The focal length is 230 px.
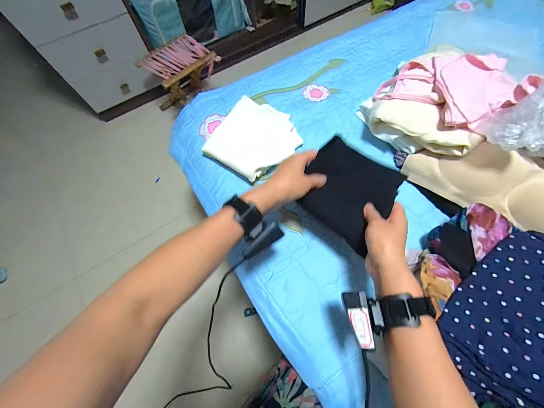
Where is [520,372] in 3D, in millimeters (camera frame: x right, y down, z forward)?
(306, 207, 286)

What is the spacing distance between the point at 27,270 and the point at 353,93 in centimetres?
159.3

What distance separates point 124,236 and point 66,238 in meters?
0.273

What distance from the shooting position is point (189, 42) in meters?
1.178

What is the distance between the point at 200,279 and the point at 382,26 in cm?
91.7

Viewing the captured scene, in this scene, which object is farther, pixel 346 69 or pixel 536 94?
pixel 346 69

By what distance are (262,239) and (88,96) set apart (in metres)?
1.298

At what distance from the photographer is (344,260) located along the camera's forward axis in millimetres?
444

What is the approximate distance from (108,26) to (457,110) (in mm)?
1377

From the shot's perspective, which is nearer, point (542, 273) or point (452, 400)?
point (452, 400)

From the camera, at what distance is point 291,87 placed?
0.663m

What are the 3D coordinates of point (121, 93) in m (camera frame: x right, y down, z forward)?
(-0.793, -0.584, 1.222)

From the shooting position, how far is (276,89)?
0.657 metres

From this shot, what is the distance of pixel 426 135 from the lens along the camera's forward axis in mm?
464

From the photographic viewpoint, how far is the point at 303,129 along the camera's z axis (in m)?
0.591

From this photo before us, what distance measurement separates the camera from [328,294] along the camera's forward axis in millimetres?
419

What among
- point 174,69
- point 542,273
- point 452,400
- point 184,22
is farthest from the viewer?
point 184,22

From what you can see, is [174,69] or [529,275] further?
[174,69]

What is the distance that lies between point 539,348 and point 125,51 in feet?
5.394

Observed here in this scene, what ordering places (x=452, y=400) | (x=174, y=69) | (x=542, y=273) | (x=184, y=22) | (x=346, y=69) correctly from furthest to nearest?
(x=184, y=22), (x=174, y=69), (x=346, y=69), (x=542, y=273), (x=452, y=400)

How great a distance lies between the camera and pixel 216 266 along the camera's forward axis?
315 mm

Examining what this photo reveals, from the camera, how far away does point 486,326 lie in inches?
12.62

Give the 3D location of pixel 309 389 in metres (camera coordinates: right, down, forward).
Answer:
(0.060, 0.297, 0.371)
